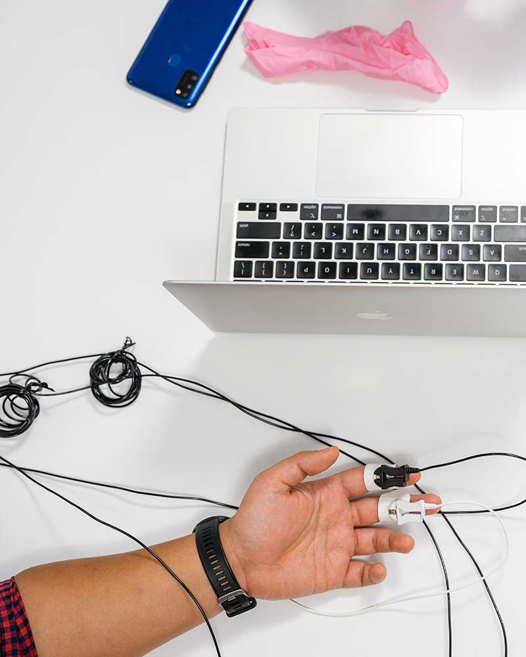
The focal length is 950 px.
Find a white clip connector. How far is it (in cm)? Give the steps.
Position in the image: (402, 508)
Edge pixels: (378, 506), (438, 508)
Span in the image = √((438 − 378)² + (508 − 506)²) = 60 px
True span ≈ 5.7 cm
Depth = focal length × true span ÷ span in the image = 950 × 5.7 ÷ 60 = 90.2 cm
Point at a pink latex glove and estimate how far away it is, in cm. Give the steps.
Position in the image: (347, 54)
Edge pixels: (248, 46), (440, 67)
Span in the image = √((440 − 248)² + (67 − 46)²) = 193 px
True span ≈ 20.2 cm
Depth = focal length × true span ÷ span in the image = 950 × 20.2 ÷ 193 = 99.4 cm
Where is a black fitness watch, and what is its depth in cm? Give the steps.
Position in the image: (219, 568)
Edge pixels: (201, 521), (238, 614)
Span in the image = √((238 − 201)² + (614 − 521)²) = 100 px
True span ≈ 9.4 cm
Depth = focal length × true span ÷ span in the image = 950 × 9.4 ÷ 100 = 89.3 cm
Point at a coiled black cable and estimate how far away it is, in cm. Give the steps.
Position in the image: (116, 378)
Edge pixels: (110, 405), (126, 338)
Span in the image = √((126 − 110)² + (405 − 338)²) = 69 px
True span ≈ 7.1 cm
Depth = focal length × true span ÷ span in the image = 950 × 7.1 ÷ 69 = 97.8 cm
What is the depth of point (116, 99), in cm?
103.5
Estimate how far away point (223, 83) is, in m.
1.02
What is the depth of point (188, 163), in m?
1.01
